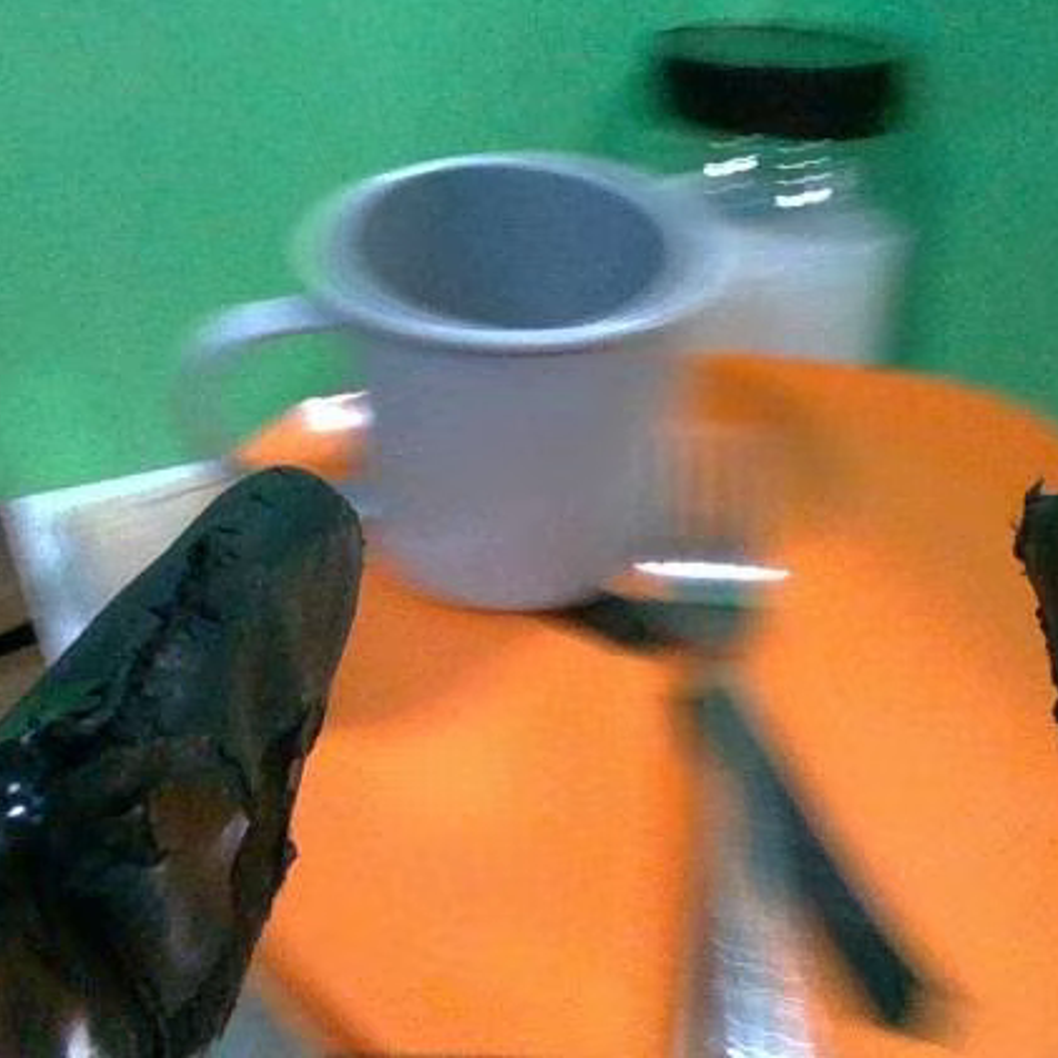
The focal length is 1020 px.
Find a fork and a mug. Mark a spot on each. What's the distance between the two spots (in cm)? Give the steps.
Fork: at (742, 996), depth ≈ 15.5 cm
Mug: at (513, 292), depth ≈ 23.9 cm
Offset across the image ≈ 12.8 cm
Depth offset = 23.9 − 15.5 = 8.4 cm
Total distance = √(offset across the image² + depth offset²) = √(12.8² + 8.4²) = 15.3 cm
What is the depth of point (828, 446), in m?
0.269
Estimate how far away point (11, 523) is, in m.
0.353
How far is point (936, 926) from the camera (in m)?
0.168
